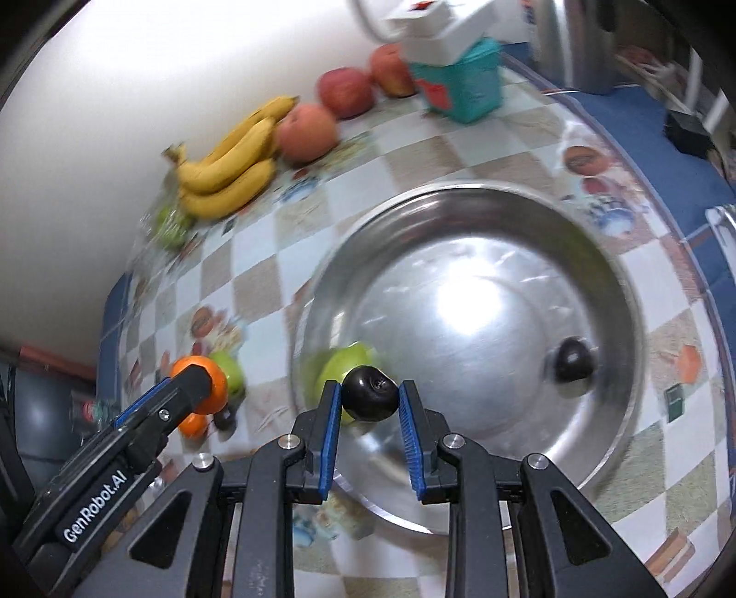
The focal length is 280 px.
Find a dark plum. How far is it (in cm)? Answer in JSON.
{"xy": [370, 399], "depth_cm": 11.4}
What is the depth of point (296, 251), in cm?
25.7
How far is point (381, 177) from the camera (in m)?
0.24
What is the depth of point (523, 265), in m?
0.17
